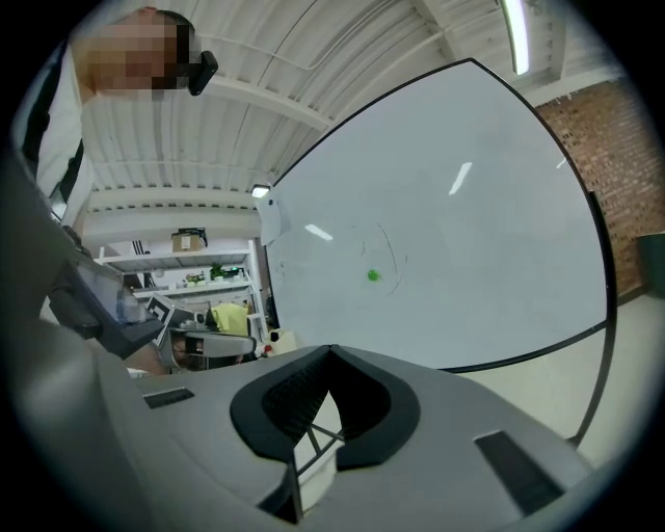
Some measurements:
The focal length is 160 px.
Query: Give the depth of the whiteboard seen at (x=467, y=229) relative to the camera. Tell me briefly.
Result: The whiteboard seen at (x=467, y=229) has a depth from the camera of 288 mm.
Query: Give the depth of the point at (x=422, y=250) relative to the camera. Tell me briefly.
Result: The point at (x=422, y=250) has a depth from the camera of 353 mm.
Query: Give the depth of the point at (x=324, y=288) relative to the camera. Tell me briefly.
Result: The point at (x=324, y=288) has a depth from the camera of 543 mm.
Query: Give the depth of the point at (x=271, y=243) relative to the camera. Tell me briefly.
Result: The point at (x=271, y=243) has a depth from the camera of 752 mm.
